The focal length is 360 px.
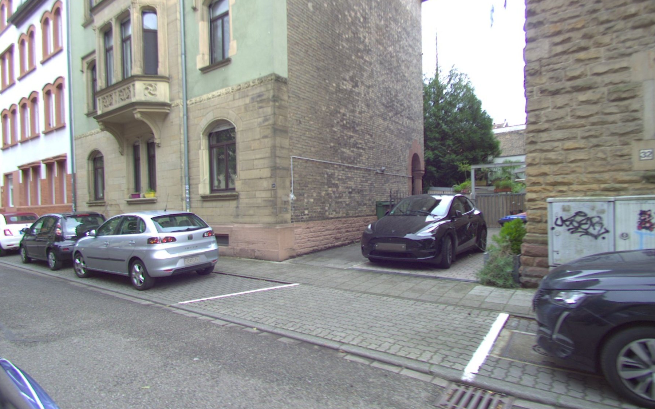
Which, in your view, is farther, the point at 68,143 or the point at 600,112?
the point at 68,143

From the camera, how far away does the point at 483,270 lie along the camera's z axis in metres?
6.58

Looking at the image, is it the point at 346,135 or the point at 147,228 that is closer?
the point at 147,228

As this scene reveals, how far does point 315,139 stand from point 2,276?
8.54 m

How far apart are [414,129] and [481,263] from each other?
1147 centimetres

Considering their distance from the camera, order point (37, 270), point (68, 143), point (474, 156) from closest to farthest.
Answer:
1. point (37, 270)
2. point (68, 143)
3. point (474, 156)

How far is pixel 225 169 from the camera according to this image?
11849 mm

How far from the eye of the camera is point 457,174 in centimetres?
2473

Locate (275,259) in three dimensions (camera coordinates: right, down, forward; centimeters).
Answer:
(-128, 133, 897)

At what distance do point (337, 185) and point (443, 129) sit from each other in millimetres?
16041

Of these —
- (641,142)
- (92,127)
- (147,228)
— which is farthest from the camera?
(92,127)

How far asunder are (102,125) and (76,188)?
5209 mm

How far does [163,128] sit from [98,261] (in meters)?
5.29

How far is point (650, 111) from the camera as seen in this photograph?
5092mm

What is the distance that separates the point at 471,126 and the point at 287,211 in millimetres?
19459

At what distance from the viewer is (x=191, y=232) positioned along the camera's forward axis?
7.07 meters

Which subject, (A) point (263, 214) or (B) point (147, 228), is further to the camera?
(A) point (263, 214)

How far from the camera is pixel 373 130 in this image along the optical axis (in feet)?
43.8

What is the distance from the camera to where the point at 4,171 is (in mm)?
21932

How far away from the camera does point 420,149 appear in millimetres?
18859

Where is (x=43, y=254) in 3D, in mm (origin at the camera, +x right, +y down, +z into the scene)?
(-8663, 1493, 10843)

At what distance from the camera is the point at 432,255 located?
7.22 meters

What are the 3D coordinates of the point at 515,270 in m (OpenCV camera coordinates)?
(3.07, 1.06, 6.00)
